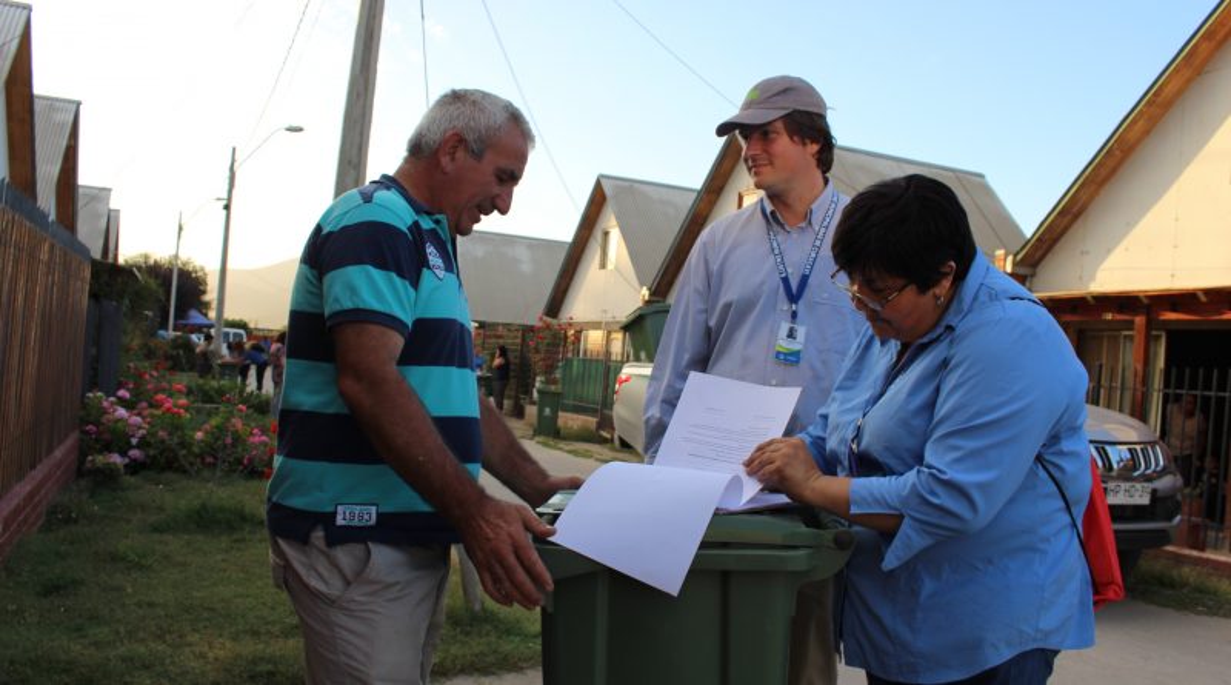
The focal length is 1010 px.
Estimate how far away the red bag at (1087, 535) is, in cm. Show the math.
Opposite edges: (1040, 456), (1100, 606)
Actual span ≈ 33.4 cm
Apparent span = √((1100 - 1040)² + (606 - 456)²) = 162 px
Distance = focal length × actual span / apparent span = 1010 × 33.4 / 162 = 208.2 cm
